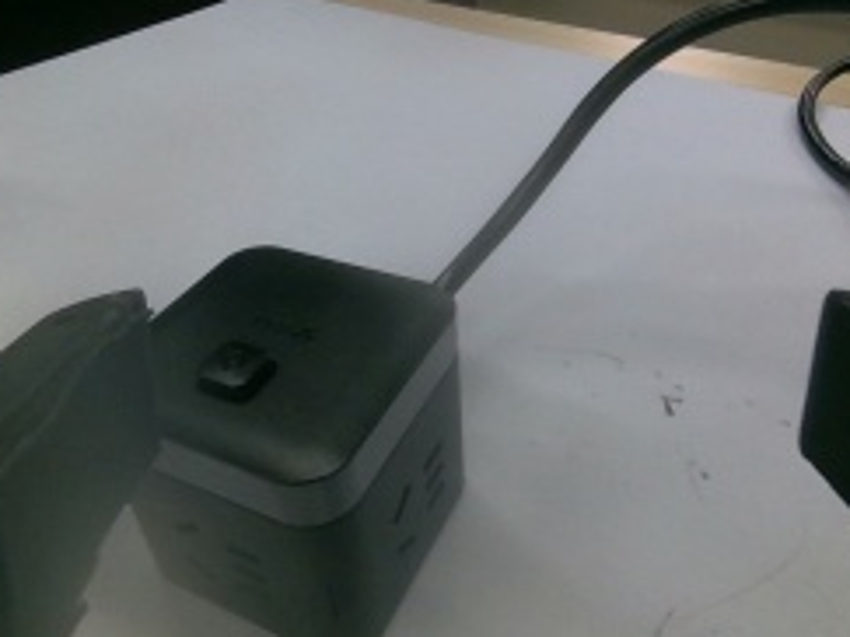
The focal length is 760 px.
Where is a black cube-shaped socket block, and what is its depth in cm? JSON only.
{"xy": [299, 495], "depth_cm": 12.5}
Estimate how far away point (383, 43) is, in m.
0.468
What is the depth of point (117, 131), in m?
0.390
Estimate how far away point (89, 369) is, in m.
0.077
